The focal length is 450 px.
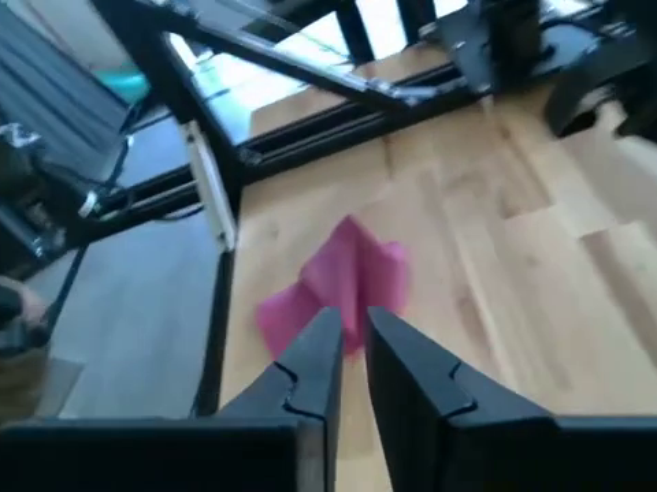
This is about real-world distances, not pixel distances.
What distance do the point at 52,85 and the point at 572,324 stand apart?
309.8cm

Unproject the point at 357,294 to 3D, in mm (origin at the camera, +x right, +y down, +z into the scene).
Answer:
(24, 41, 373)

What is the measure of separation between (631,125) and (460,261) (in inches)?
6.65

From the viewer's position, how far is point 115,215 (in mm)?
623

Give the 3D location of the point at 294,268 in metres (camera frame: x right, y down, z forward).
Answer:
(-0.034, 0.023, 0.448)

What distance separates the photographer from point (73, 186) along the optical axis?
589 mm

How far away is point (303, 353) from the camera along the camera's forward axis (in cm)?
7.7

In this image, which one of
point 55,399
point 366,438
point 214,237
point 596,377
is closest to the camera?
point 596,377

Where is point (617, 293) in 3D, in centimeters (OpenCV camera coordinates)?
(20.4, 3.3, 31.4)

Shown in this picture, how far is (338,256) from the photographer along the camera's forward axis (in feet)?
1.271

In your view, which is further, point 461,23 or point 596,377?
point 461,23

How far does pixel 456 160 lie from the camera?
1.512 feet

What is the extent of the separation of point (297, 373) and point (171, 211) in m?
0.583

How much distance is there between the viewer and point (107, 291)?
6.038 ft

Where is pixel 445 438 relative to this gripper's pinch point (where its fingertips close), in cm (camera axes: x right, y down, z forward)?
(0.8, 0.7, -5.0)

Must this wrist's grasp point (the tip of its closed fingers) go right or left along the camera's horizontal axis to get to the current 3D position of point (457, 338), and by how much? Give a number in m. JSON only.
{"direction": "right", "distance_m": 0.090}

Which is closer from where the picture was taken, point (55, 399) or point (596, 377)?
point (596, 377)

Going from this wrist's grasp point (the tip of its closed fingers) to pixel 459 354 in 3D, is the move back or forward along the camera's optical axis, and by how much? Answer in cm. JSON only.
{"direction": "forward", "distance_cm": 21.8}

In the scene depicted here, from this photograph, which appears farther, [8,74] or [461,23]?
[8,74]

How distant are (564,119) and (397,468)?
0.713 feet

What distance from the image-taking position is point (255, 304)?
0.438 meters

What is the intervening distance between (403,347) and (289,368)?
0.022 meters

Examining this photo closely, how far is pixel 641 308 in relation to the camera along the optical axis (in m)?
0.302

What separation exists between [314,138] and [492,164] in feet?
0.739

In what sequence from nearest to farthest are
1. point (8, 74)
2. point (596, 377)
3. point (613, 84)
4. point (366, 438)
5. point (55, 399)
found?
1. point (613, 84)
2. point (596, 377)
3. point (366, 438)
4. point (55, 399)
5. point (8, 74)

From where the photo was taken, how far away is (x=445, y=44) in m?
0.574

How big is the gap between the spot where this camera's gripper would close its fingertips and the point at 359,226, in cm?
28.0
